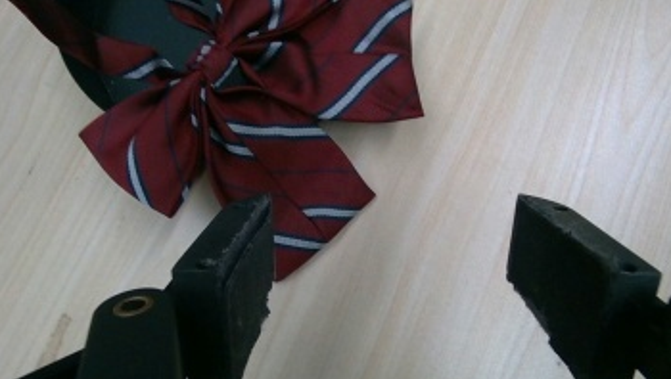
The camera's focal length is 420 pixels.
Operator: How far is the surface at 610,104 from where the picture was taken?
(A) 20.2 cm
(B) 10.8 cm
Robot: (A)
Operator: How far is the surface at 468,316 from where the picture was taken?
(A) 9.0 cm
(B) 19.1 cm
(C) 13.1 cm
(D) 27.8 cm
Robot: (B)
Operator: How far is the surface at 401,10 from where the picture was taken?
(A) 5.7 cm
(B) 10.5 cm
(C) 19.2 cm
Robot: (C)
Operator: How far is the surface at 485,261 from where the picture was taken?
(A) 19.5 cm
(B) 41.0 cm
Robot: (A)
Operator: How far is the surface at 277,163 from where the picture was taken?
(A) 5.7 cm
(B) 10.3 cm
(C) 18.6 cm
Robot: (C)
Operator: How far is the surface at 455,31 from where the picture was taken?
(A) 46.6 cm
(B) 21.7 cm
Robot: (B)
